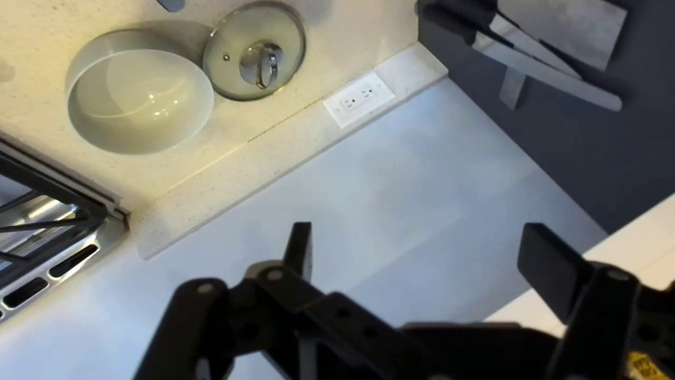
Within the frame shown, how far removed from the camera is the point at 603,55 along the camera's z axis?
1.479ft

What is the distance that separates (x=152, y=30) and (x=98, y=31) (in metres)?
0.061

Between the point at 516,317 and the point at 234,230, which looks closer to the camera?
the point at 516,317

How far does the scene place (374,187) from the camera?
689 millimetres

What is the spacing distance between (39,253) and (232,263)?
0.318m

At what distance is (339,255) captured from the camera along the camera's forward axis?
64.3 centimetres

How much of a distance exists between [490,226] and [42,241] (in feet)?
2.455

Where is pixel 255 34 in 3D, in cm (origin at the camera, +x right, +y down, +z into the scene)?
(-12.8, -23.5, 58.0)

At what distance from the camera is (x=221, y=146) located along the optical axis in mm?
734

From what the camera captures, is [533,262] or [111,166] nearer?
[533,262]

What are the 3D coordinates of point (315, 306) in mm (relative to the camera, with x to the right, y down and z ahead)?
(-6, 28, 94)

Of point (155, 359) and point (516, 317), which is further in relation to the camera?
point (516, 317)

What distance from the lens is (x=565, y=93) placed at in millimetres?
534

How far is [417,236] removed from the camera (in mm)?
638

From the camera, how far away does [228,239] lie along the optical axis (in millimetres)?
687

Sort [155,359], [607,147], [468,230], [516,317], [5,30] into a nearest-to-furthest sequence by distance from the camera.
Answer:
[155,359] < [516,317] < [5,30] < [607,147] < [468,230]

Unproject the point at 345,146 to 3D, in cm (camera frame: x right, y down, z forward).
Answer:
(0.9, -8.6, 73.7)

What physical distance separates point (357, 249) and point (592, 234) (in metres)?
0.367

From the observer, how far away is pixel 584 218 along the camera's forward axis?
612mm

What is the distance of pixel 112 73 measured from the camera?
522 millimetres

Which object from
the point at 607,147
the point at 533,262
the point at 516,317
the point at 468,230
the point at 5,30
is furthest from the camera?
the point at 468,230

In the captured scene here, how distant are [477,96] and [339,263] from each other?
1.321ft

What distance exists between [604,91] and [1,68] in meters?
0.711
